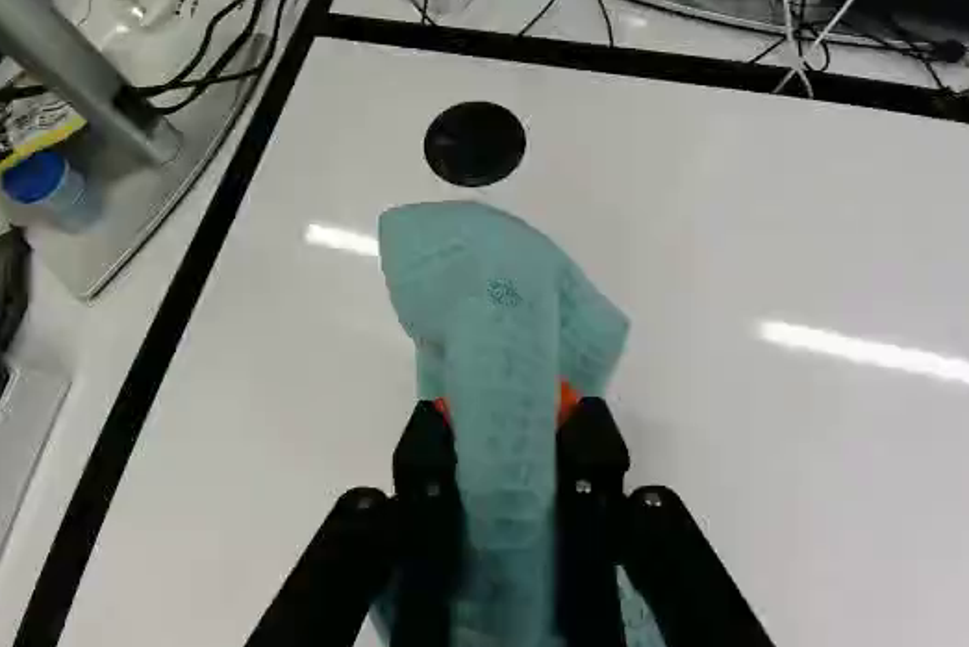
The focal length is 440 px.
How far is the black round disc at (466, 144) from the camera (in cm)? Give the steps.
True size: about 8.8 cm
Edges: (425, 144), (525, 144)
Size in pixels = 525 - 425 = 100 px
Distance = focal length * true size / size in pixels = 440 * 8.8 / 100 = 38.7 cm
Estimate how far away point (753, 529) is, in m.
0.285
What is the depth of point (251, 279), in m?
0.356
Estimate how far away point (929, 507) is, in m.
0.282
